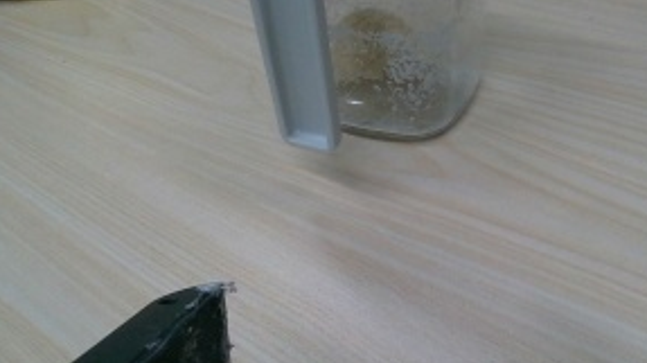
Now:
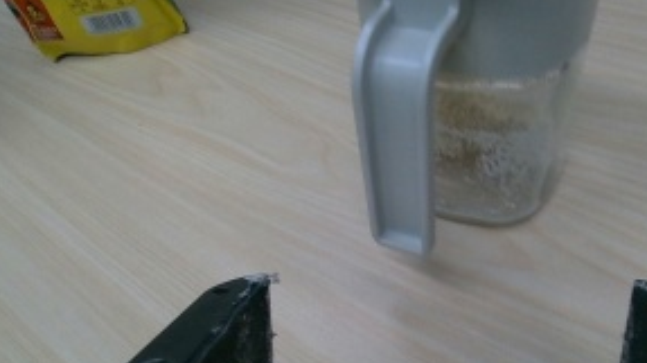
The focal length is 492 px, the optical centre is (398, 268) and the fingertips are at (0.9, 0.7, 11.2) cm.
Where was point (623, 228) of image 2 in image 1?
[532, 142]
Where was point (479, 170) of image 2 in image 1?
[385, 79]
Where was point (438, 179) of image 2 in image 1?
[344, 91]
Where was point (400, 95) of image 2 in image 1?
out of view
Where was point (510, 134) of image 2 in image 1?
[410, 34]
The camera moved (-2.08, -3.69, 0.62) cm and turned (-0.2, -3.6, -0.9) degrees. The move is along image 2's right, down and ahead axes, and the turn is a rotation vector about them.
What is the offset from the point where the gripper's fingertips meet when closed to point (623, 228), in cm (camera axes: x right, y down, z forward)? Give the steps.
Same point in image 1: (532, 142)
Lens distortion: small
Corrected for the turn = (532, 142) rotated by (0.2, 3.6, 0.9) degrees = (568, 140)
Parallax in y = 140 - 228 = -88 px
Pixels from centre = 140 - 268 = -128 px
Depth = (focal length * move down - pixels from centre * move ahead) / parallax = (492 * (-3.69) - (-128) * 0.62) / (-88) = (-1815.48 - (-79.36)) / (-88) = -1736.12 / (-88) = 19.7 cm
Right of the camera = (x - centre x) * depth / focal length = (623 - 398) * 19.7 / 492 = 9.0 cm
Down from the camera = (y - centre y) * depth / focal length = (228 - 268) * 19.7 / 492 = -1.6 cm
Offset = (right, down, depth) - fingertips = (9.0, -1.6, 19.7) - (0.9, 0.7, 11.2) = (8.1, -2.3, 8.5) cm
Between the fingers? no
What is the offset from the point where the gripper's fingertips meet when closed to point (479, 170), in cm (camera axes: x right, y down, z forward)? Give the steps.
Same point in image 1: (385, 79)
Lens distortion: small
Corrected for the turn = (385, 79) rotated by (0.2, 3.6, 0.9) degrees = (419, 77)
Parallax in y = 77 - 170 = -93 px
Pixels from centre = 77 - 268 = -191 px
Depth = (focal length * move down - pixels from centre * move ahead) / parallax = (492 * (-3.69) - (-191) * 0.62) / (-93) = (-1815.48 - (-118.42)) / (-93) = -1697.06 / (-93) = 18.2 cm
Right of the camera = (x - centre x) * depth / focal length = (479 - 398) * 18.2 / 492 = 3.0 cm
Down from the camera = (y - centre y) * depth / focal length = (170 - 268) * 18.2 / 492 = -3.6 cm
Offset = (right, down, depth) - fingertips = (3.0, -3.6, 18.2) - (0.9, 0.7, 11.2) = (2.1, -4.3, 7.0) cm
Between the fingers? no
